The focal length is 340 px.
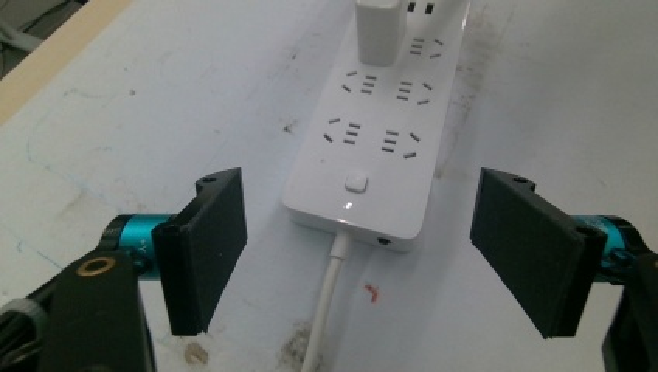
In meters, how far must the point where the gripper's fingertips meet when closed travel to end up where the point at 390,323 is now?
0.115

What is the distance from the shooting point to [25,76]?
1.127 feet

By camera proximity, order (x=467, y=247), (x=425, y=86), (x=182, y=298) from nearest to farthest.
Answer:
1. (x=182, y=298)
2. (x=467, y=247)
3. (x=425, y=86)

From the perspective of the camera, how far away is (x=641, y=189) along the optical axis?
0.697 feet

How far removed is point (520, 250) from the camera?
88 millimetres

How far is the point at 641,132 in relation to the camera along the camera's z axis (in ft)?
0.750

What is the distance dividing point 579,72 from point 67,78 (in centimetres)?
44.8

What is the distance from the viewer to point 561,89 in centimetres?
25.1

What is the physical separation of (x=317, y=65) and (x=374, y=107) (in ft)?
0.293

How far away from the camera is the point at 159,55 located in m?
0.319

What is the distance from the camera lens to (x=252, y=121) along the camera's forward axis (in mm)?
272

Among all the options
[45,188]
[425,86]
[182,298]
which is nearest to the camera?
[182,298]

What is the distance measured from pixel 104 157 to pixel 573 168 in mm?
352

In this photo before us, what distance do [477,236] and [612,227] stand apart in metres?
0.044

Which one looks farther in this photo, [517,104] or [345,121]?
[517,104]

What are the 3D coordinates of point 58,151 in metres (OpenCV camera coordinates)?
(-0.230, -0.030, 0.284)

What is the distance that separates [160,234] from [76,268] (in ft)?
0.052

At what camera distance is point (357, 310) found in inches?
7.98

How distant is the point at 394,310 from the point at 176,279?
0.155 m

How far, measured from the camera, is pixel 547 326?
0.255 ft

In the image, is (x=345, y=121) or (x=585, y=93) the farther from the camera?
(x=585, y=93)

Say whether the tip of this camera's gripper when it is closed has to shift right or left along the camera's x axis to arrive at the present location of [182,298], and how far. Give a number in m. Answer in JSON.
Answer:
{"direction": "left", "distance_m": 0.043}

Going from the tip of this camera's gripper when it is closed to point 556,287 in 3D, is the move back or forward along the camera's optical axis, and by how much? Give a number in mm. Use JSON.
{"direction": "back", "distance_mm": 38}

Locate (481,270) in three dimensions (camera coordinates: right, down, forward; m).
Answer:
(0.093, 0.051, 0.204)

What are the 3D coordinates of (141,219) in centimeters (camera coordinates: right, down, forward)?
(-4.6, 0.8, 8.3)

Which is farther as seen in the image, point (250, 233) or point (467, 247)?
point (250, 233)

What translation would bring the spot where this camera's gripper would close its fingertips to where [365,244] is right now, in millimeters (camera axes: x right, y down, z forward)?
(14, 30, 105)
